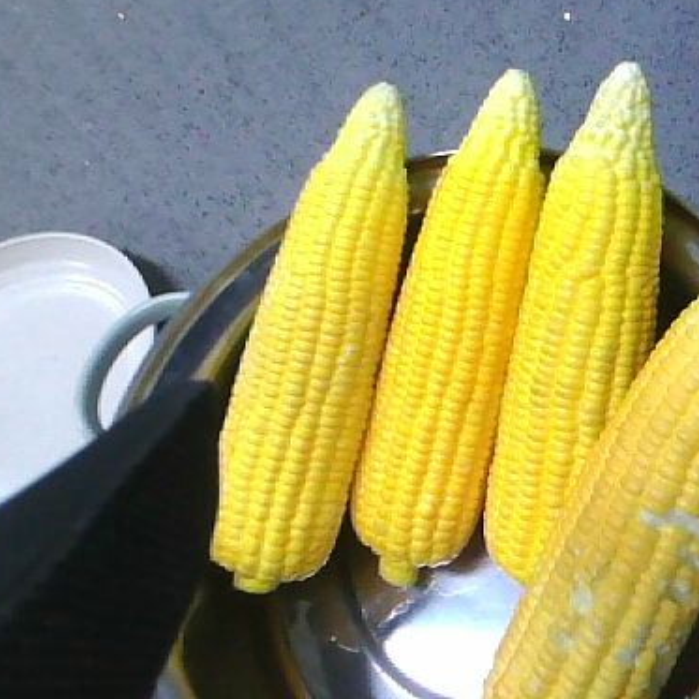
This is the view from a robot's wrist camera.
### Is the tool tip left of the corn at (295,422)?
No.

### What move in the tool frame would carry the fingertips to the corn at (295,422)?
2.6 in to the left, 4.4 in down, 6.9 in forward.

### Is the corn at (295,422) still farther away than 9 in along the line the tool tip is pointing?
No.

